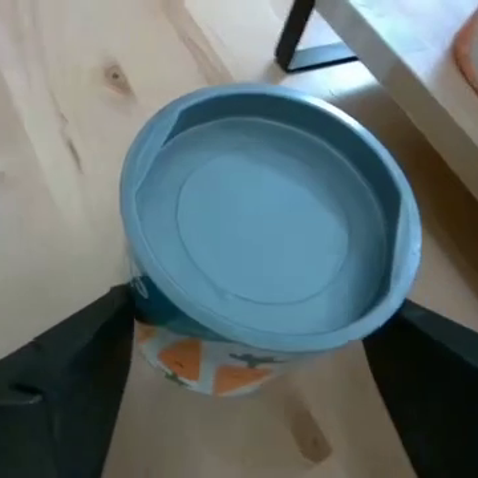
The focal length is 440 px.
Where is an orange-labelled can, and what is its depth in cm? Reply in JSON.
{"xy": [267, 252], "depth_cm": 8.8}
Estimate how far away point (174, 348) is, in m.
0.093
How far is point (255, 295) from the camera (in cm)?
8.3
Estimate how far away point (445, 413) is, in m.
0.076
